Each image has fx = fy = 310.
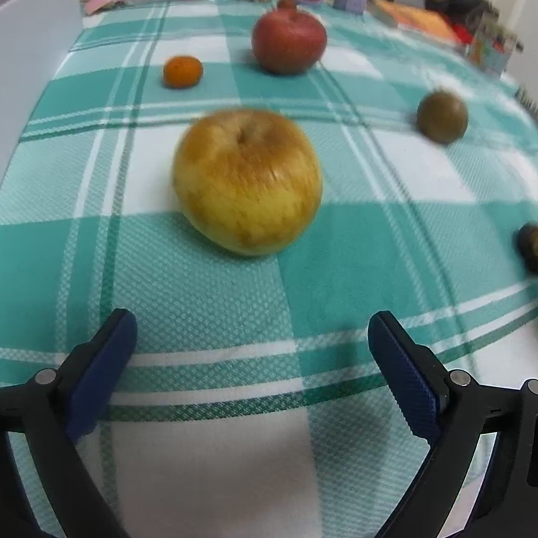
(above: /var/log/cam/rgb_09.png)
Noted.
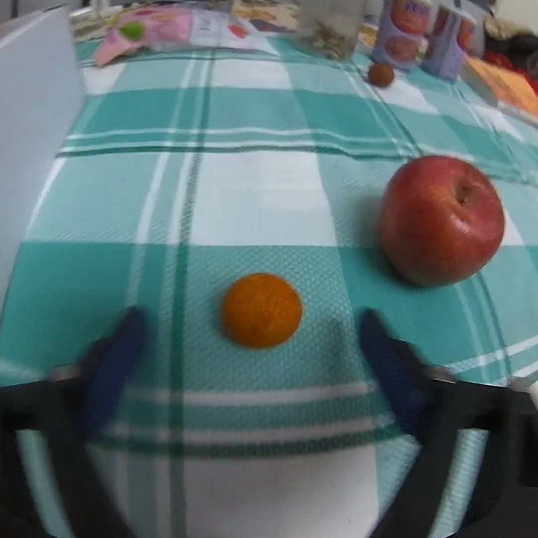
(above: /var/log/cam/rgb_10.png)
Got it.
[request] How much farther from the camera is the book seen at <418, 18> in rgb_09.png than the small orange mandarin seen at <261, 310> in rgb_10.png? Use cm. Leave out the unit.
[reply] 37.7
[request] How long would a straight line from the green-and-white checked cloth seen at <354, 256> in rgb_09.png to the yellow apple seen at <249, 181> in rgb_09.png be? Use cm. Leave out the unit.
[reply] 7.4
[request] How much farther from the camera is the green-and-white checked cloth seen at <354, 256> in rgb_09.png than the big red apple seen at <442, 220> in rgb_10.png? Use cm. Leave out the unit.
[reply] 3.7
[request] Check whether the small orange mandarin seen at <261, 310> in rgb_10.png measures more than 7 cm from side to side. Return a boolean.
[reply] false
